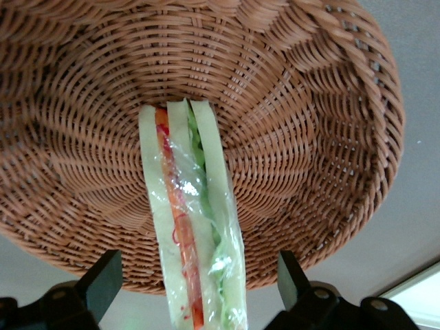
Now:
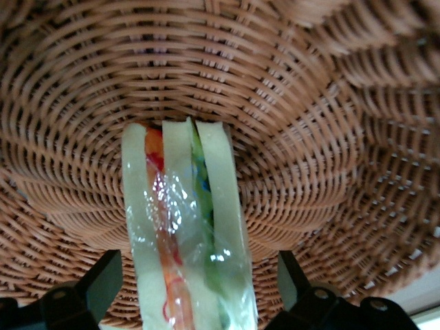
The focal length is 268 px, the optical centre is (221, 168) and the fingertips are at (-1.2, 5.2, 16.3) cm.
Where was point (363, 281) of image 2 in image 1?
[331, 230]
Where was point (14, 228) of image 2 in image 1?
[51, 203]
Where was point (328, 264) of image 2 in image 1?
[305, 222]
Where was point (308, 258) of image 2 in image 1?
[289, 220]
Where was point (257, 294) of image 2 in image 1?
[250, 257]
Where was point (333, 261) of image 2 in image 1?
[308, 219]
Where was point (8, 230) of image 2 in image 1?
[47, 204]
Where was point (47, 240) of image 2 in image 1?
[75, 215]
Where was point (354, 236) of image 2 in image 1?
[322, 196]
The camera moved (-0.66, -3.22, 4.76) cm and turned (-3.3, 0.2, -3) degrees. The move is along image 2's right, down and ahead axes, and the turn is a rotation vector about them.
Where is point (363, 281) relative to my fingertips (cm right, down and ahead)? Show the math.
In image 1: (331, 230)
Lens distortion: small
Corrected for the turn = (331, 230) rotated by (3.3, -0.2, 3) degrees = (326, 219)
Shift in y = 219 - 281 = -62 px
Pixels from centre = 219 - 168 = 51 px
Depth = (focal length · move down - pixels from centre · move ahead) / shift = (268 · (-3.22) - 51 · 4.76) / (-62) = (-862.96 - 242.76) / (-62) = -1105.72 / (-62) = 17.8 cm
Right of the camera = (x - centre x) · depth / focal length = (363 - 221) · 17.8 / 268 = 9.4 cm
Down from the camera = (y - centre y) · depth / focal length = (281 - 168) · 17.8 / 268 = 7.5 cm
Offset = (right, down, depth) - fingertips = (9.4, 7.5, 17.8) - (-1.2, 5.2, 16.3) = (10.6, 2.3, 1.5) cm
Would the fingertips close on that exact spot? no
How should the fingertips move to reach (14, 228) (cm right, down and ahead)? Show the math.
In image 1: (51, 203)
Lens distortion: small
Corrected for the turn = (51, 203) rotated by (3.3, -0.2, 3) degrees = (49, 179)
Shift in y = 179 - 228 = -49 px
Pixels from centre = 179 - 168 = 11 px
Depth = (focal length · move down - pixels from centre · move ahead) / shift = (268 · (-3.22) - 11 · 4.76) / (-49) = (-862.96 - 52.36) / (-49) = -915.32 / (-49) = 18.7 cm
Right of the camera ≈ -14.6 cm
Down from the camera ≈ 4.2 cm
Offset = (right, down, depth) - fingertips = (-14.6, 4.2, 18.7) - (-1.2, 5.2, 16.3) = (-13.4, -1.0, 2.4) cm
Would the fingertips close on that exact spot? no
